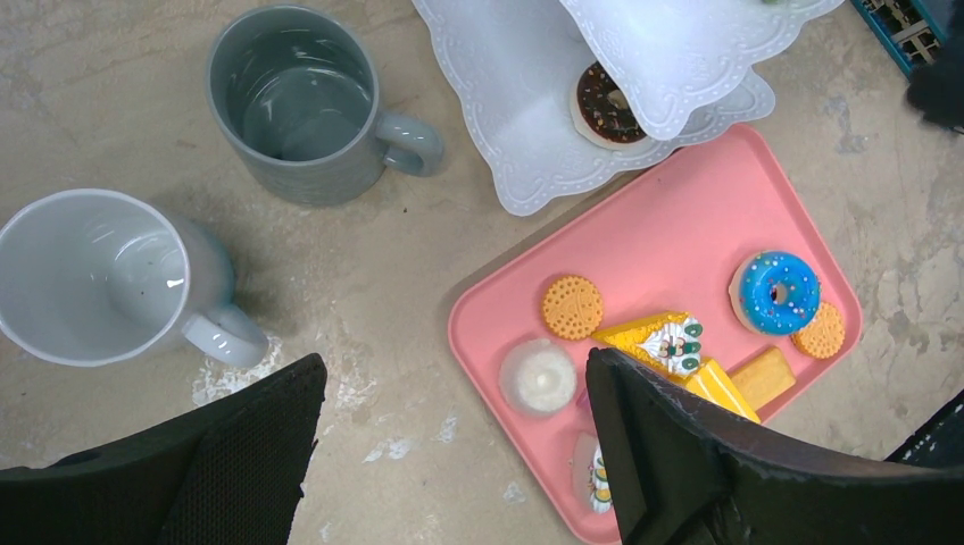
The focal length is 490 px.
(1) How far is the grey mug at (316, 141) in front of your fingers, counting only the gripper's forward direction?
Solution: 21.7cm
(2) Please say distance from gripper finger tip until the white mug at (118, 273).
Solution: 27.9cm
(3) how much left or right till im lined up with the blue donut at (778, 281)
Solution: 23.2cm right
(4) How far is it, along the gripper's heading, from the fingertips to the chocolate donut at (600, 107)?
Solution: 24.4cm
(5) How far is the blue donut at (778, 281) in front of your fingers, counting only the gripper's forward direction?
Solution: 17.0cm
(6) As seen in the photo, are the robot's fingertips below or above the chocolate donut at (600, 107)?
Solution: below
